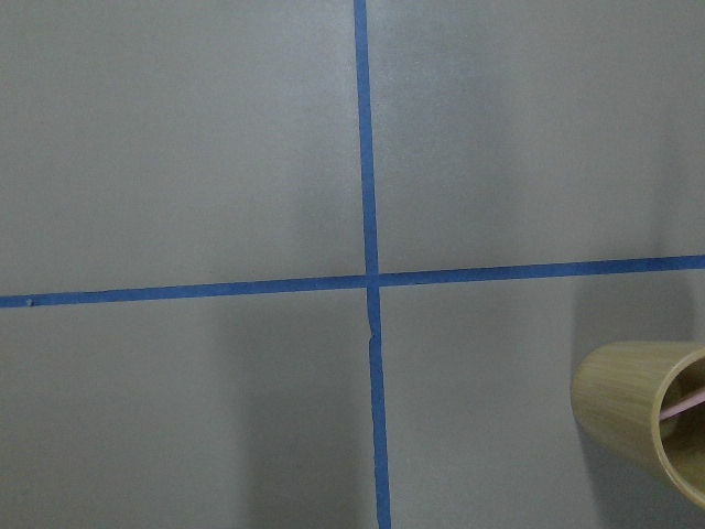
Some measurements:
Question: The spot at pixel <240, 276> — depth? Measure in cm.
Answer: 41.2 cm

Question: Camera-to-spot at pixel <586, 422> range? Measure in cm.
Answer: 35.5 cm

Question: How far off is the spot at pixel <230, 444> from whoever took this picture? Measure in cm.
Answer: 39.8 cm

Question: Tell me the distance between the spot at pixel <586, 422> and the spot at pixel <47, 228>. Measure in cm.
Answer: 45.3 cm

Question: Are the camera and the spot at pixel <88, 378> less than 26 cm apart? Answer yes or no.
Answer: no

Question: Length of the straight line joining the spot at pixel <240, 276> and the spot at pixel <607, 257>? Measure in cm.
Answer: 28.6 cm

